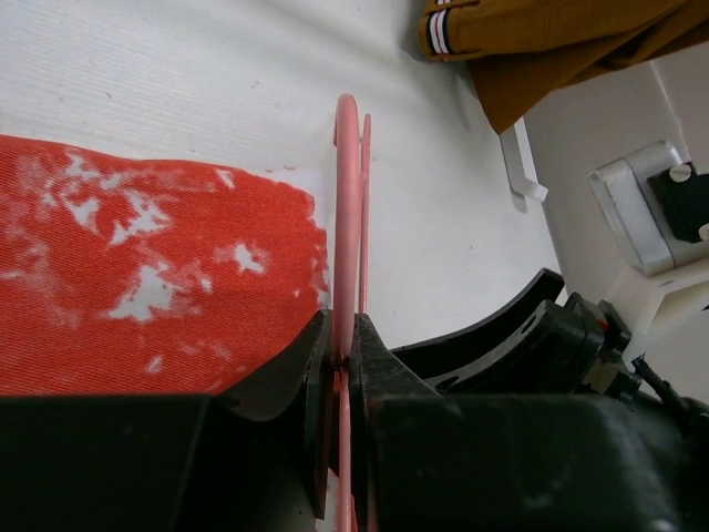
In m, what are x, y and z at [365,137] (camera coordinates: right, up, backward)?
(0.006, 0.104, -0.335)

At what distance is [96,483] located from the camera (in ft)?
0.098

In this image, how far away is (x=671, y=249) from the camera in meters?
0.142

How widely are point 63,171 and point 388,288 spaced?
0.671 feet

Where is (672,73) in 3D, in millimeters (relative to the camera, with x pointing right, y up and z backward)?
(358, 225, -487)

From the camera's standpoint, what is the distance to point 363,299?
0.275m

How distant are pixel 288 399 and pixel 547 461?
0.051 m

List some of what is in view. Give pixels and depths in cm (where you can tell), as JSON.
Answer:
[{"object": "hanger", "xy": [348, 200]}, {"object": "trousers", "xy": [133, 277], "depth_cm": 14.8}]

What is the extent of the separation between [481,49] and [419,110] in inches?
2.89

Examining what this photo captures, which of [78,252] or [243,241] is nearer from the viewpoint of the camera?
[78,252]

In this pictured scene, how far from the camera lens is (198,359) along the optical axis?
14.8cm

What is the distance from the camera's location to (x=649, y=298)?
14.4 centimetres

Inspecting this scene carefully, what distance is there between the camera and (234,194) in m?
0.169

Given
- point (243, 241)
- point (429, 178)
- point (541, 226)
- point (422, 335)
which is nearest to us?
point (243, 241)

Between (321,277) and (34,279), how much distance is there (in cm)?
10.2

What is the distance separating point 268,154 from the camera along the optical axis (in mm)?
267

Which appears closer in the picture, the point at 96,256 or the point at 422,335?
the point at 96,256

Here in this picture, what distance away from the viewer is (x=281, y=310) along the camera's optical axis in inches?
6.72
